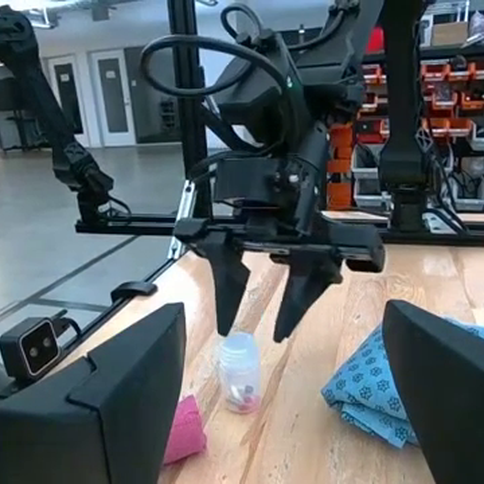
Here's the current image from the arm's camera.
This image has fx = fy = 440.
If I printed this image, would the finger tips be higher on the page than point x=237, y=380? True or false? True
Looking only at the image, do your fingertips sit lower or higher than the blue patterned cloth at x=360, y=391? Higher
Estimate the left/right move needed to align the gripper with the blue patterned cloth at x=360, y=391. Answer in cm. right: 7.8
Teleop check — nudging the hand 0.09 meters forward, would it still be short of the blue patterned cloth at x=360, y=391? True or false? True
